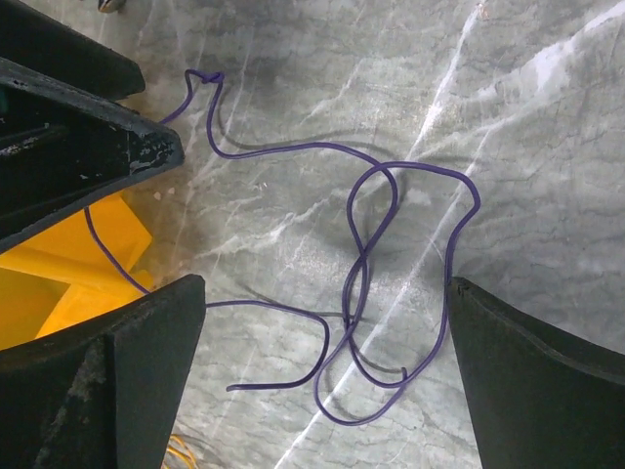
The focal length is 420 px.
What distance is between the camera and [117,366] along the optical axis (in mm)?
95

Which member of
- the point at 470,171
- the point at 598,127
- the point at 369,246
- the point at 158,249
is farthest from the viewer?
the point at 158,249

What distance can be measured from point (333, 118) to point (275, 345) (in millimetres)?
107

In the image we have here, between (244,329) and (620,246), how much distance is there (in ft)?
0.521

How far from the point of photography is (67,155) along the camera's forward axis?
0.424ft

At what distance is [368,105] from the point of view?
150 mm

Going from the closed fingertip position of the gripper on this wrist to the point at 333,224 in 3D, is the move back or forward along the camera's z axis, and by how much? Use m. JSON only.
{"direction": "forward", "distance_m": 0.020}

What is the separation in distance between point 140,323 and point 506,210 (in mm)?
113

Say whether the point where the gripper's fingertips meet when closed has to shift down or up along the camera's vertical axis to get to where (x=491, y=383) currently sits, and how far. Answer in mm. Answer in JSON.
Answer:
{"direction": "down", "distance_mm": 19}

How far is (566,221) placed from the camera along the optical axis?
12.7cm

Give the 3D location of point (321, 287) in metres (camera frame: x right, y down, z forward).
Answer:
(0.004, 0.022, 0.179)

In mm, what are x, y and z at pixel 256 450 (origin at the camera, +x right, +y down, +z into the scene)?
(-29, 115, 226)

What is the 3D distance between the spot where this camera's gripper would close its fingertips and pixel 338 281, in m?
0.026

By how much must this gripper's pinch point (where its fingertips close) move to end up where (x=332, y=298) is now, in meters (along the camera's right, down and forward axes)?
(0.004, 0.009, 0.029)

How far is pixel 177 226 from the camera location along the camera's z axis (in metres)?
0.214

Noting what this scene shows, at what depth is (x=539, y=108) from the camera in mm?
123

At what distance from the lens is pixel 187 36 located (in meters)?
0.182

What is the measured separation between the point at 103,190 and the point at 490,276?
0.429ft

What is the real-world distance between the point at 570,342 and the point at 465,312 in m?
0.041

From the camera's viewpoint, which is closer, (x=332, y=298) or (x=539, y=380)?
(x=539, y=380)

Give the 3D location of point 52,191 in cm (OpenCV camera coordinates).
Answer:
(-7.8, -1.3, 13.2)

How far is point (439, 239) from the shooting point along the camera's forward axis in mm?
148

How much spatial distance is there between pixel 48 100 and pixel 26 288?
20.5 cm

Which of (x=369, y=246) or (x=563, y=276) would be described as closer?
(x=563, y=276)

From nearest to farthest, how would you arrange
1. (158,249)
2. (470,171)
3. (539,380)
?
(539,380), (470,171), (158,249)

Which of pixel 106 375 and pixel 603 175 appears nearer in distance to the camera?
pixel 106 375

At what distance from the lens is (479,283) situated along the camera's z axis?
0.476 ft
